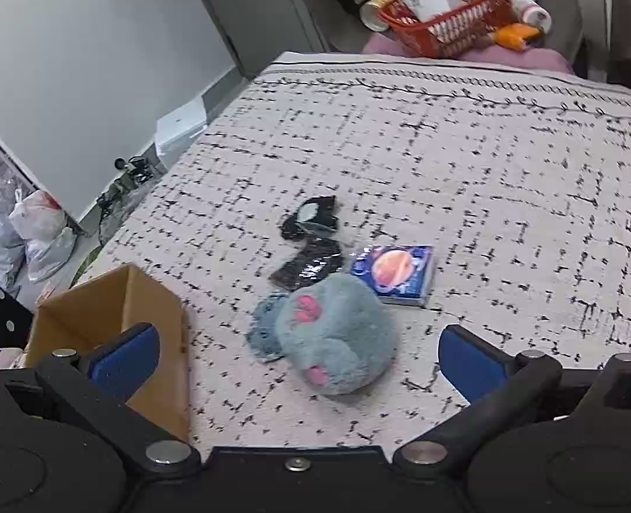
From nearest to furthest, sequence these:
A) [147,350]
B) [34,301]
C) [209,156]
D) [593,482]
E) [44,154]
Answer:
[593,482] → [147,350] → [209,156] → [44,154] → [34,301]

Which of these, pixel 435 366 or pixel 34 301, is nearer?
pixel 435 366

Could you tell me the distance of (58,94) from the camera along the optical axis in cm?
115.2

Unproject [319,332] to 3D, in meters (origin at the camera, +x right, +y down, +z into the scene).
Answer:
(0.003, 0.052, 0.292)

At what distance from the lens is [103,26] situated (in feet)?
3.854

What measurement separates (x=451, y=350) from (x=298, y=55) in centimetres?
66.8

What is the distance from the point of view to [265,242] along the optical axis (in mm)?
466

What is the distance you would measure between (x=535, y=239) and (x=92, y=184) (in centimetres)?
143.1

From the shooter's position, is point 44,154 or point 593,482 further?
point 44,154

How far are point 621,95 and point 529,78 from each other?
118mm

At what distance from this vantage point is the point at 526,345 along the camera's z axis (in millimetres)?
290

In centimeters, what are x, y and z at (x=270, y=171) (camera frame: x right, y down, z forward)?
(-5.5, -10.3, 52.2)

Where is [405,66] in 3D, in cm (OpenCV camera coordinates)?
(12.3, -25.1, 53.5)

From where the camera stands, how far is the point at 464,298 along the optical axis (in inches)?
13.02

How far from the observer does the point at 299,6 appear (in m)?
1.208

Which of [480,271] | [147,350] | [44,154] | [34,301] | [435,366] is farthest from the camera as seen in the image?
[34,301]

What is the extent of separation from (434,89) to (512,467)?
51.3cm

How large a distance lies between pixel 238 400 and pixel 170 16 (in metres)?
1.465

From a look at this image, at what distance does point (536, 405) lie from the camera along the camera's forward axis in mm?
76

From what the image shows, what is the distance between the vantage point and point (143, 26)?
1283 millimetres

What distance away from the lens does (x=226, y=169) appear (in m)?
0.555

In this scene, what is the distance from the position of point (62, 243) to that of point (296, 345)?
1.344 meters

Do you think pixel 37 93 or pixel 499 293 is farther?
pixel 37 93
